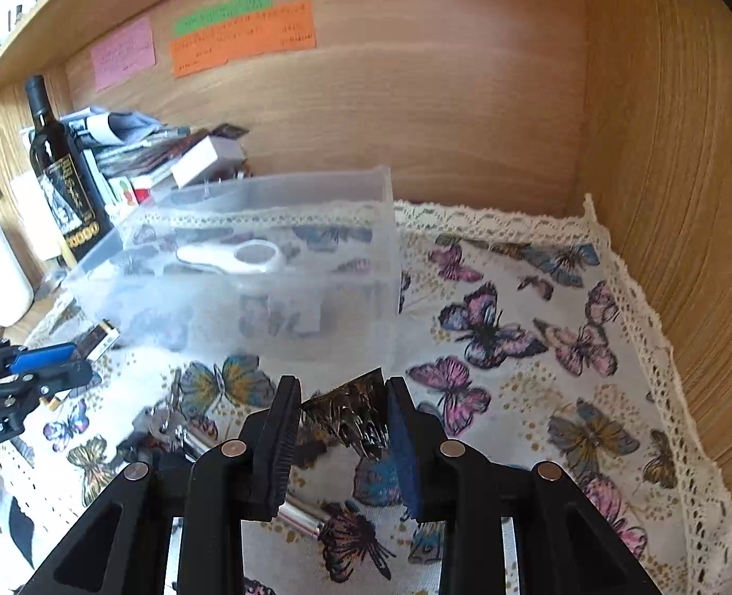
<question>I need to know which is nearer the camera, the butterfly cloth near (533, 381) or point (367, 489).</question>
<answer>point (367, 489)</answer>
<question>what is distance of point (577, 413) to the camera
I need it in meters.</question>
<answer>roughly 0.166 meters</answer>
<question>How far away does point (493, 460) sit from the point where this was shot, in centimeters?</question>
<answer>roughly 14.7 centimeters</answer>
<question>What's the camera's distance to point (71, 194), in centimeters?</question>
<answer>roughly 25.6 centimeters</answer>
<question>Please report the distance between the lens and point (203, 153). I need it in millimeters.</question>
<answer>roughly 326 millimeters</answer>
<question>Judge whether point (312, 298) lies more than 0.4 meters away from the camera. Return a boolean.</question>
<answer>false</answer>
